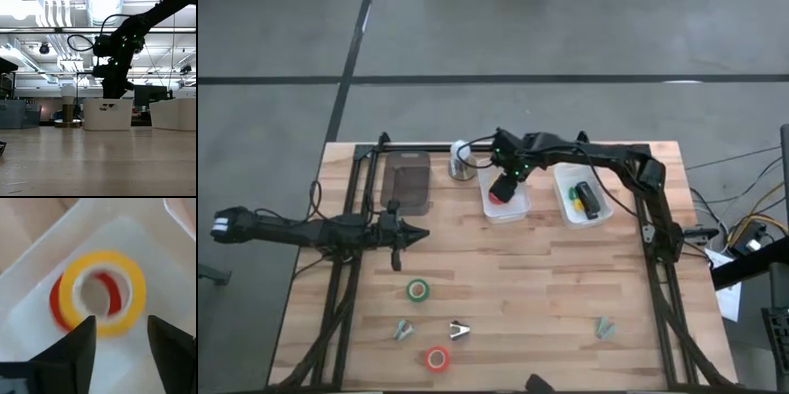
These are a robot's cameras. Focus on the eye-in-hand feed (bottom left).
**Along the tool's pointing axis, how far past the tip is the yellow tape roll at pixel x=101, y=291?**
Close to 7.0 cm.

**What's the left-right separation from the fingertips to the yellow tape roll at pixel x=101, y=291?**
Approximately 1.9 cm to the left.

